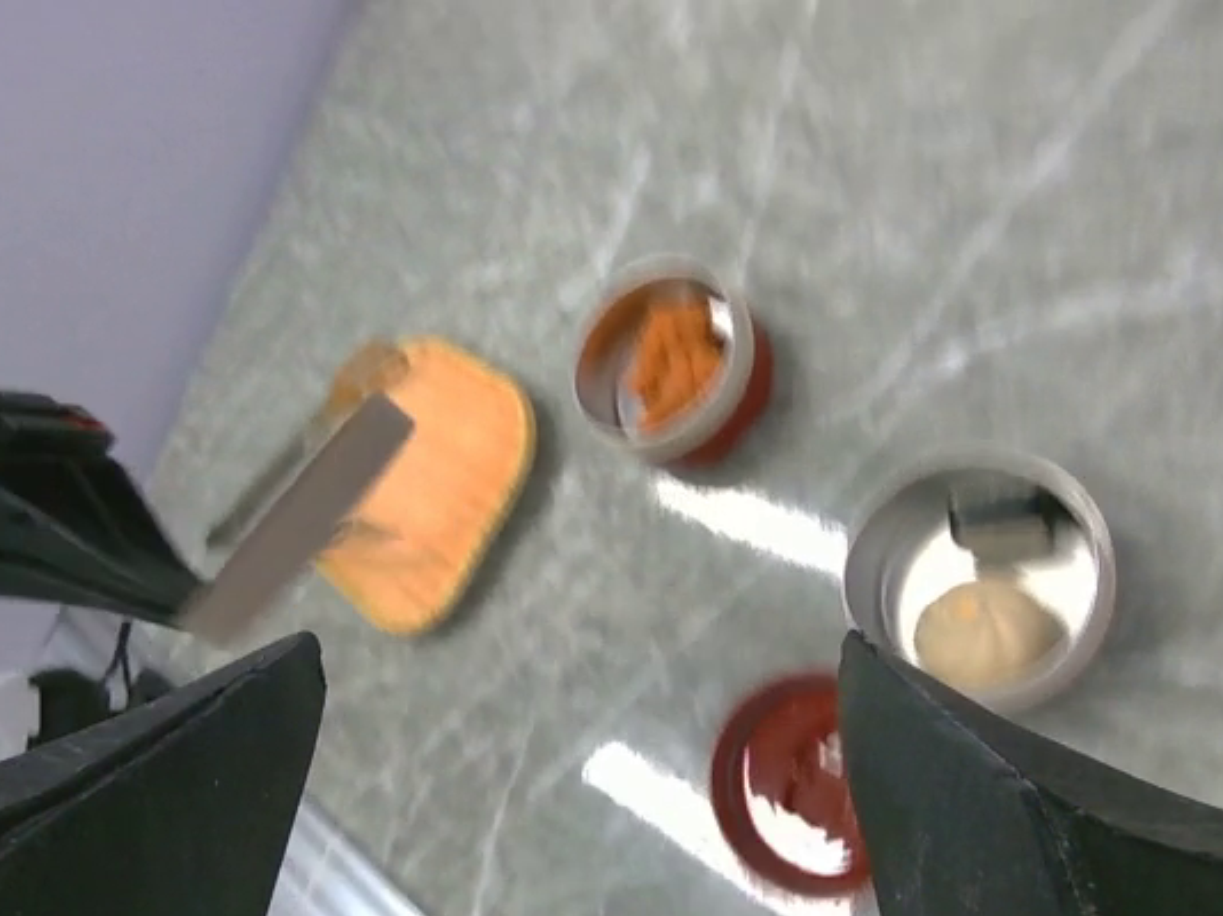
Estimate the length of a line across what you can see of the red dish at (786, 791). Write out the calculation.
Real size ≈ 10.4 cm
Edge pixels: (764, 689), (801, 896)
Size in the image = √((801 − 764)² + (896 − 689)²) = 210 px
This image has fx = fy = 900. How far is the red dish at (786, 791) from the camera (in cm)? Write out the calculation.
Distance from the camera = focal length × real size ÷ size in the image = 900 × 10.4 ÷ 210 = 44.6 cm
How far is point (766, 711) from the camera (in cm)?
47.7
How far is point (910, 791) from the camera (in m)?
0.11
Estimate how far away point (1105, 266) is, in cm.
44.6
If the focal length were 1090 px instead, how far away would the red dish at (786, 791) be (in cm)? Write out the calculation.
Distance from the camera = focal length × real size ÷ size in the image = 1090 × 10.4 ÷ 210 = 54.0 cm
